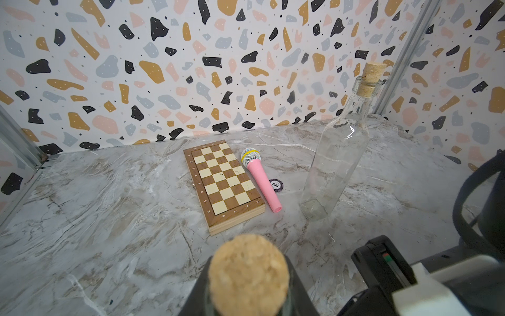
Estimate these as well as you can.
(1) distance from camera to the cork seen at (374,68)? No need to be exact. Use a full sentence.
Solution: Relative to the camera, the cork seen at (374,68) sits at a depth of 0.21 metres.
(2) Looking at this photo, what's the depth of the pink microphone seen at (251,159)? No need to be exact. Use a full sentence.
Solution: The pink microphone seen at (251,159) appears at a camera distance of 0.44 metres.
(3) How distant is the chessboard seen at (232,202) from the cork seen at (374,68)? No need to be exact. Use a full sentence.
Solution: The segment joining the cork seen at (374,68) and the chessboard seen at (232,202) has a length of 0.30 metres.
(4) To grasp the chessboard seen at (232,202), what opening width is needed? No need to be exact. Use a full sentence.
Solution: The physical width of the chessboard seen at (232,202) comes out to 0.12 metres.
